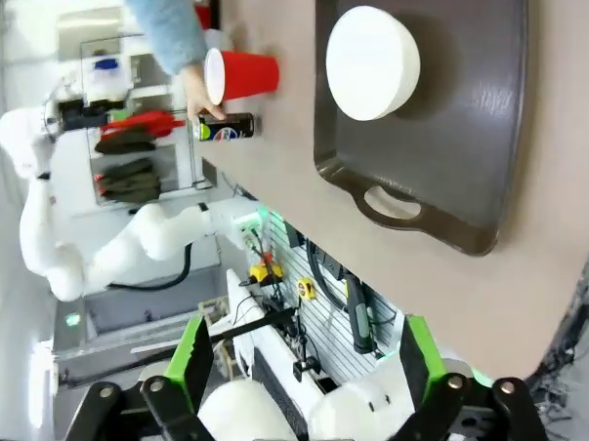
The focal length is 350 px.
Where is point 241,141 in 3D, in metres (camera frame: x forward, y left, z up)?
(0.804, 0.122, 0.183)

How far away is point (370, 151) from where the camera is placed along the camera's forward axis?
419mm

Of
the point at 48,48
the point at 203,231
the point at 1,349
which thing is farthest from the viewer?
the point at 48,48

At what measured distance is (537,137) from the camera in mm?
230

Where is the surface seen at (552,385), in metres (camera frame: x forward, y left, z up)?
(0.905, -0.903, -0.573)

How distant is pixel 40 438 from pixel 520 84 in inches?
135.99

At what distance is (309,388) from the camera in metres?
0.96

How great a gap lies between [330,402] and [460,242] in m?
0.32

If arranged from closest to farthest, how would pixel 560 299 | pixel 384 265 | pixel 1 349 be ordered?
1. pixel 560 299
2. pixel 384 265
3. pixel 1 349

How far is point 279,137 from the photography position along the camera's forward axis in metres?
0.63

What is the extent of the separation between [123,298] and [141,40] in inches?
120.93

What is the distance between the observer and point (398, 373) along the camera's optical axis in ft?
1.67

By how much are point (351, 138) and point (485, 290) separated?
9.91 inches

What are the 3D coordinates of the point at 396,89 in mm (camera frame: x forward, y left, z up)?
(286, -88, 115)

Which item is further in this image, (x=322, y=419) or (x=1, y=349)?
(x=1, y=349)

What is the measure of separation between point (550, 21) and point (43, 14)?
14.166 ft

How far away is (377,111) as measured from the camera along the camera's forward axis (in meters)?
0.31

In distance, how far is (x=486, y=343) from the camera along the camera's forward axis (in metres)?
0.31

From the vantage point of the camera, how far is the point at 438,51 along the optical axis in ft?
0.96

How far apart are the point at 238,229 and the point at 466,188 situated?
2.952 feet

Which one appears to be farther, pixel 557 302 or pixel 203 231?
pixel 203 231

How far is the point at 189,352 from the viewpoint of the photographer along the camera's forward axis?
0.11m

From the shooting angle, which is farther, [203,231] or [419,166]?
[203,231]
